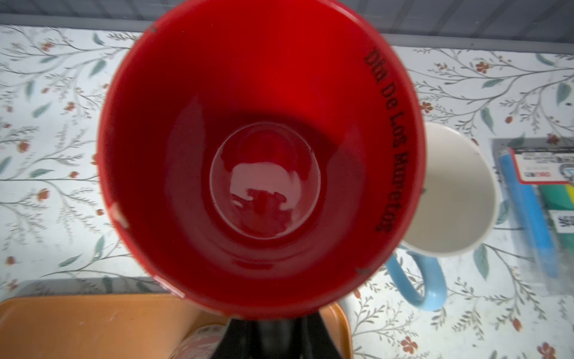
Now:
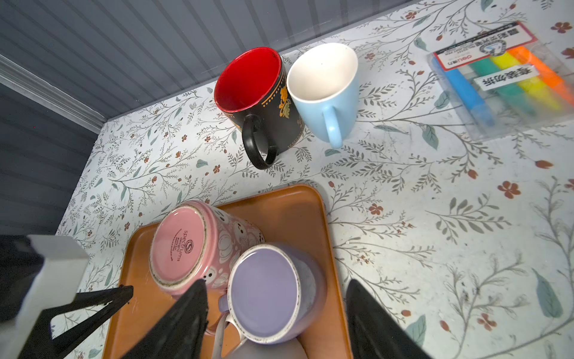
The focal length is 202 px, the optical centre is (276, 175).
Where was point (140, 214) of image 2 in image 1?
[10, 259]
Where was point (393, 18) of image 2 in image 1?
[461, 60]
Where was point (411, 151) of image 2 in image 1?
[458, 274]
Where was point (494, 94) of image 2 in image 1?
[566, 242]
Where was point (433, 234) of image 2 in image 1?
out of view
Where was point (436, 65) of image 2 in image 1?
[511, 168]
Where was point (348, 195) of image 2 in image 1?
[378, 316]
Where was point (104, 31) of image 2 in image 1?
out of view
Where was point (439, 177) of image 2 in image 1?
[484, 319]
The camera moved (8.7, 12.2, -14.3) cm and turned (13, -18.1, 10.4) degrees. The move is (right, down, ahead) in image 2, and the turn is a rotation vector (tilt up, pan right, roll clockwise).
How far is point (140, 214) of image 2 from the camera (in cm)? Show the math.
In image 1: (10, 259)
Lens distortion: small
Without the rotation = (10, 259) rotated by (-13, 18.1, -10.4) degrees = (134, 321)
Shift in y = 321 - 214 = 107 px
Pixels from centre = 321 - 175 = 146 px
Depth = (focal length * move down - pixels from centre * move ahead) / shift = (202 * 12.2 - 146 * (-14.3)) / 107 = (2464.4 - (-2087.8)) / 107 = 4552.2 / 107 = 42.5 cm
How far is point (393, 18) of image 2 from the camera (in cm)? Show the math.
In image 1: (461, 60)
Lens distortion: small, but non-square pixels can throw off triangulation
Depth by eye: about 35.1 cm
